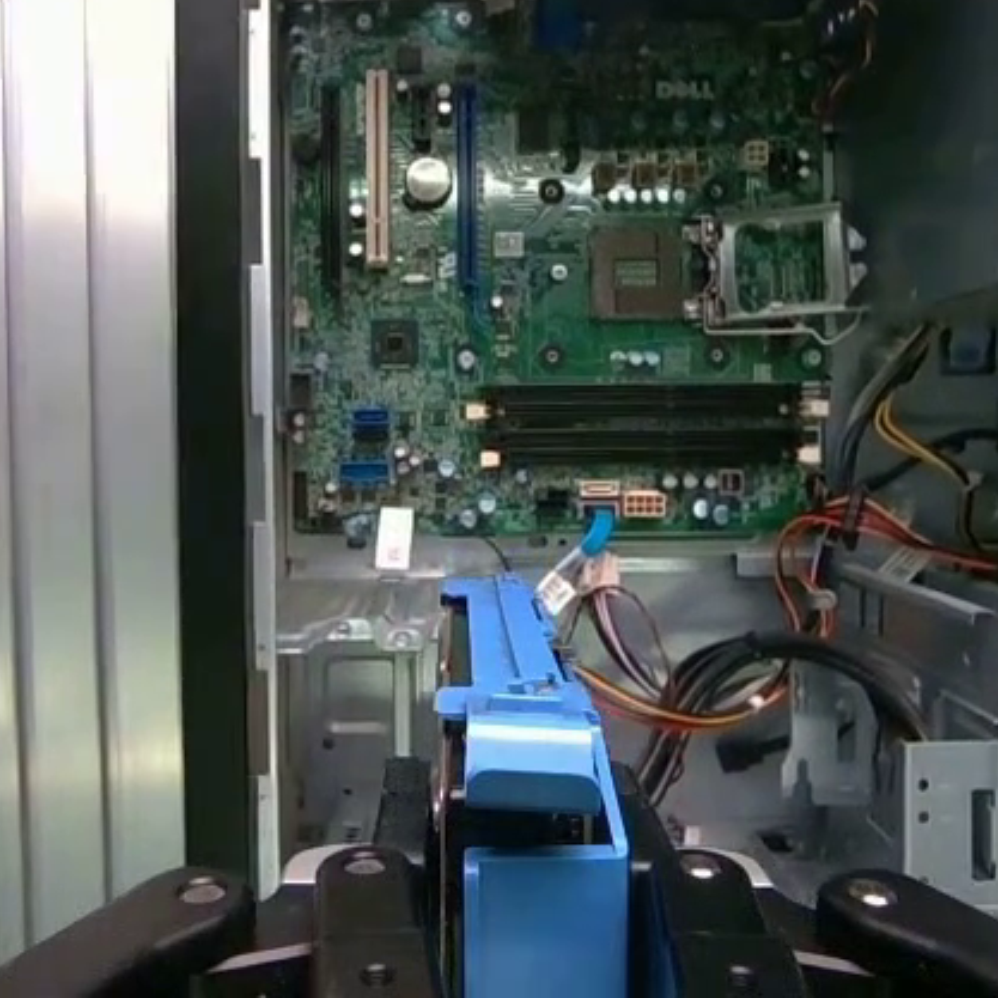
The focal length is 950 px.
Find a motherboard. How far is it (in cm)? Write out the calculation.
Position in the image: (570, 262)
Opposite edges: (568, 51), (568, 527)
Size in pixels = 527 - 51 = 476 px
Physical size ≈ 21.6 cm
Distance = focal length · physical size / size in pixels = 950 · 21.6 / 476 = 43.1 cm
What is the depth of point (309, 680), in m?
0.445
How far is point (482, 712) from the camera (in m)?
0.135
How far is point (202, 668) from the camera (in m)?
0.275
